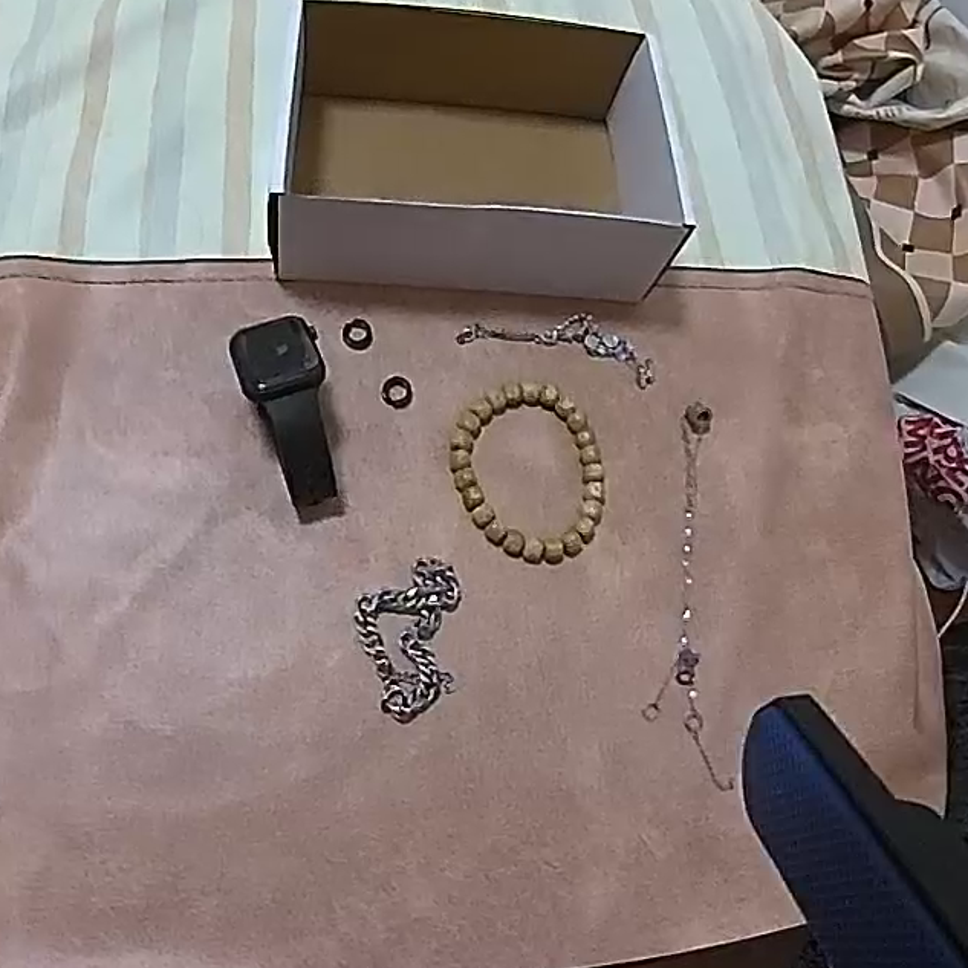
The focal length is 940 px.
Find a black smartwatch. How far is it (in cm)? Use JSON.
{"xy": [280, 364], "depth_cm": 36.2}
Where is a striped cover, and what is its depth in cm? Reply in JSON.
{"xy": [34, 103], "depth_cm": 45.8}
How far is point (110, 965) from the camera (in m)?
0.313
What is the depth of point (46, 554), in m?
0.374
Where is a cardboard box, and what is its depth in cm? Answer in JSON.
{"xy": [467, 150], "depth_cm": 46.4}
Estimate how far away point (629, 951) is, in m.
0.328
